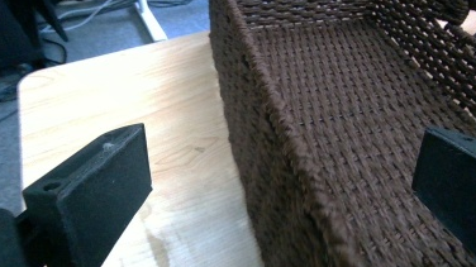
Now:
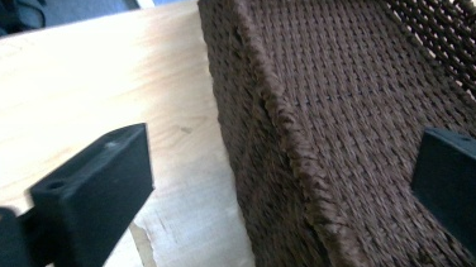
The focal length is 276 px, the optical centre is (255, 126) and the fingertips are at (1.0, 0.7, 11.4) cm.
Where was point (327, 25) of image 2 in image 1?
[328, 52]
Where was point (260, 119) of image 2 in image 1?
[265, 131]
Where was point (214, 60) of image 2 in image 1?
[225, 85]
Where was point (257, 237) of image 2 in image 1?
[266, 243]
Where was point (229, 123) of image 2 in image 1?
[239, 140]
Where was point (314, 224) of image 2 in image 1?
[311, 211]
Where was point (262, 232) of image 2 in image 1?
[270, 236]
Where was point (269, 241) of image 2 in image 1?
[276, 244]
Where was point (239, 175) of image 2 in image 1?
[249, 187]
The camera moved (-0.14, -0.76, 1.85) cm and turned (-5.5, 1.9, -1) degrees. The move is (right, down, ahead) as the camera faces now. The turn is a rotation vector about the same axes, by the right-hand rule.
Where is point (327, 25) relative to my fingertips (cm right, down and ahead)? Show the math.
In image 1: (328, 52)
Lens distortion: small
Without the rotation = (328, 52) rotated by (5.5, -1.9, 1) degrees = (322, 25)
Shift in x = 322 − 327 = -5 px, too small to triangulate
Depth by eye ≈ 33.4 cm
Right of the camera = (x − centre x) × depth / focal length = (327 − 255) × 33.4 / 276 = 8.7 cm
Down from the camera = (y − centre y) × depth / focal length = (25 − 126) × 33.4 / 276 = -12.2 cm
From the fingertips = (right, down, depth) − fingertips = (8.7, -12.2, 33.4) − (1.0, 0.7, 11.4) = (7.7, -12.9, 22.0) cm
Between the fingers? no
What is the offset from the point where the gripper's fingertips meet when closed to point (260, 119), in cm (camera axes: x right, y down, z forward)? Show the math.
In image 1: (265, 131)
Lens distortion: small, but the point shifts too little to triangulate reliably
Depth by eye ≈ 12.2 cm
Right of the camera = (x − centre x) × depth / focal length = (260 − 255) × 12.2 / 276 = 0.2 cm
Down from the camera = (y − centre y) × depth / focal length = (119 − 126) × 12.2 / 276 = -0.3 cm
From the fingertips = (right, down, depth) − fingertips = (0.2, -0.3, 12.2) − (1.0, 0.7, 11.4) = (-0.8, -1.0, 0.8) cm
Between the fingers? maybe
